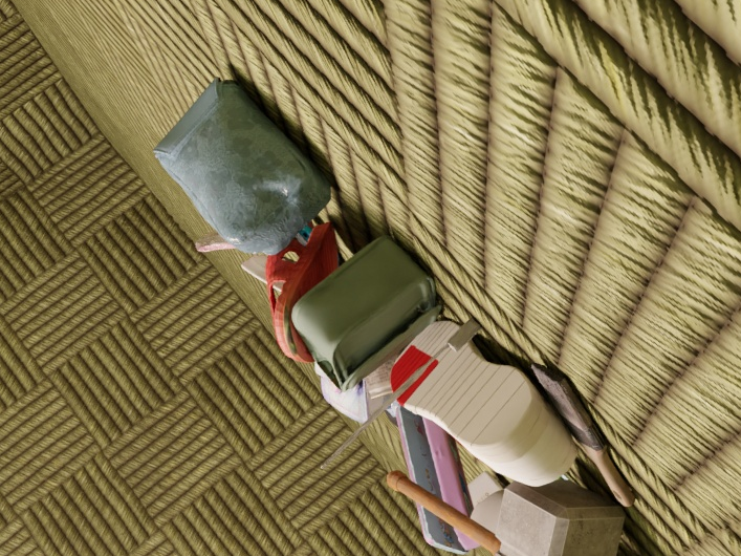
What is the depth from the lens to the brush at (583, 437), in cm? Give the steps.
Edges: (542, 364), (634, 504)
Actual size across the line of sight ≈ 13.2 cm
Apparent size = sqrt((634 - 542)^2 + (504 - 364)^2) = 168 px
Focal length ≈ 960 px
Depth = focal length * actual size / apparent size = 960 * 13.2 / 168 = 75.4 cm
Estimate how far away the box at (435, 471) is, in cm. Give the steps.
Edges: (422, 417), (455, 553)
Actual size across the line of sight ≈ 17.5 cm
Apparent size = sqrt((455 - 422)^2 + (553 - 417)^2) = 140 px
Depth = focal length * actual size / apparent size = 960 * 17.5 / 140 = 120.0 cm
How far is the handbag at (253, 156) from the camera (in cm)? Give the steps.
Edges: (185, 113), (298, 234)
Actual size across the line of sight ≈ 16.4 cm
Apparent size = sqrt((298 - 185)^2 + (234 - 113)^2) = 166 px
Depth = focal length * actual size / apparent size = 960 * 16.4 / 166 = 94.8 cm
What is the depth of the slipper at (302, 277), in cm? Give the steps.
Edges: (327, 222), (291, 359)
Actual size across the line of sight ≈ 14.4 cm
Apparent size = sqrt((327 - 291)^2 + (359 - 222)^2) = 142 px
Depth = focal length * actual size / apparent size = 960 * 14.4 / 142 = 97.4 cm
